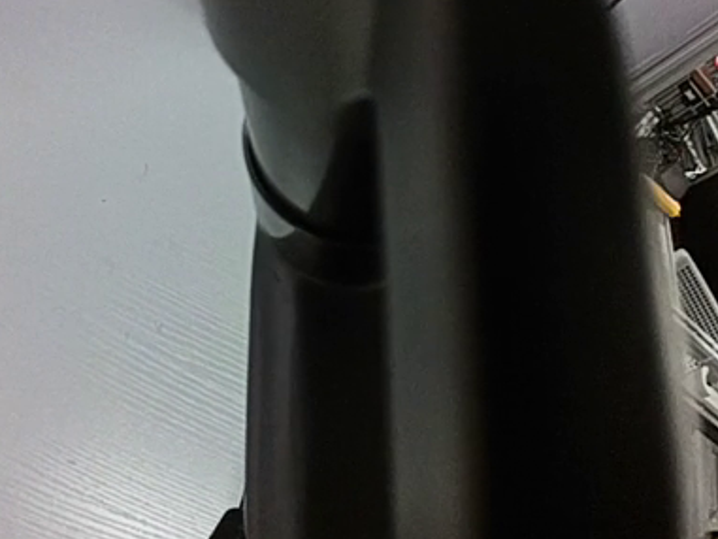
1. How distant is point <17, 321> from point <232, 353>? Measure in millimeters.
about 149 mm
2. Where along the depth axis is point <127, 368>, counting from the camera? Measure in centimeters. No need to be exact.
about 39 cm
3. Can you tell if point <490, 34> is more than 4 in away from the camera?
no
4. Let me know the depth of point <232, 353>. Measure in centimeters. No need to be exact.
about 44 cm
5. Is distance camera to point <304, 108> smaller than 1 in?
no
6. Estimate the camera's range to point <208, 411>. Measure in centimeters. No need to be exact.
about 41 cm
